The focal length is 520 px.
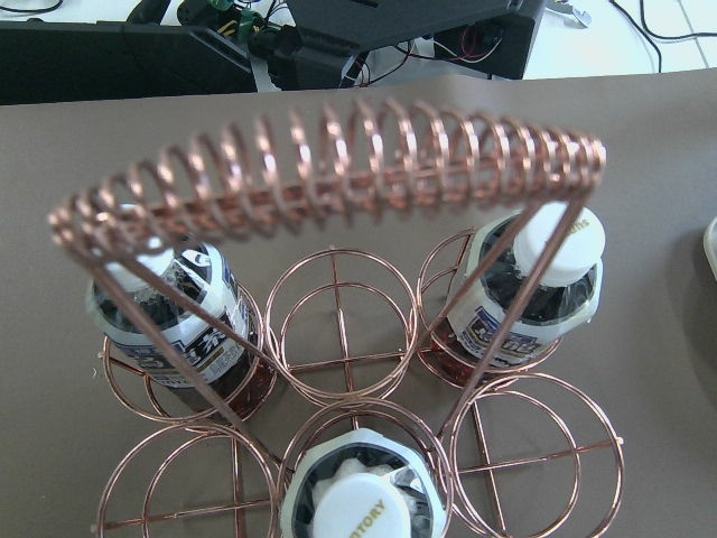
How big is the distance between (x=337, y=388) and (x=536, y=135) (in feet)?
1.07

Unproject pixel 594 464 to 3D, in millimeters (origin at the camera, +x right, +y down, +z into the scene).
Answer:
(167, 137, 369)

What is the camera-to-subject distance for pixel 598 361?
1.305 feet

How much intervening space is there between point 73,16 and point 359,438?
2.378 feet

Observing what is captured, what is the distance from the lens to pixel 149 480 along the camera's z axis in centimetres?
36.6

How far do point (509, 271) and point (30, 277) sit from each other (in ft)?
1.27

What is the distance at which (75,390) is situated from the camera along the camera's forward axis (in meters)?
0.39

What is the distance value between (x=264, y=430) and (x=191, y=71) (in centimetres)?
34.7

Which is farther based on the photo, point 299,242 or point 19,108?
point 19,108

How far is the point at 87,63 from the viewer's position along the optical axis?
498 mm

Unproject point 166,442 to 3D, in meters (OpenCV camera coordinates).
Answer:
(-0.139, 0.123, 0.376)

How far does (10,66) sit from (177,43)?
17.7 centimetres

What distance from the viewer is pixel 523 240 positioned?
7.91 inches

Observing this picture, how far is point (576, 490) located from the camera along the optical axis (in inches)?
12.71

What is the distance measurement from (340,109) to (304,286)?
17.9 centimetres

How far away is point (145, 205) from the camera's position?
8.4 centimetres

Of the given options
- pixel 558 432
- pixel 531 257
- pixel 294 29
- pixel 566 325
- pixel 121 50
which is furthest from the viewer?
pixel 294 29

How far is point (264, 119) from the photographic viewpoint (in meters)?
0.48

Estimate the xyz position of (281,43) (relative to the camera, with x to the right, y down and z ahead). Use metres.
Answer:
(-0.080, -0.237, 0.540)

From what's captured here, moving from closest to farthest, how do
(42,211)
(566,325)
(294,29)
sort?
(566,325) < (42,211) < (294,29)

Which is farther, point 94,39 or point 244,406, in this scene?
point 94,39

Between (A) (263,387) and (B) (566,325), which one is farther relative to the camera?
(A) (263,387)

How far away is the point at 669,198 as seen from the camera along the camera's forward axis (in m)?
0.45
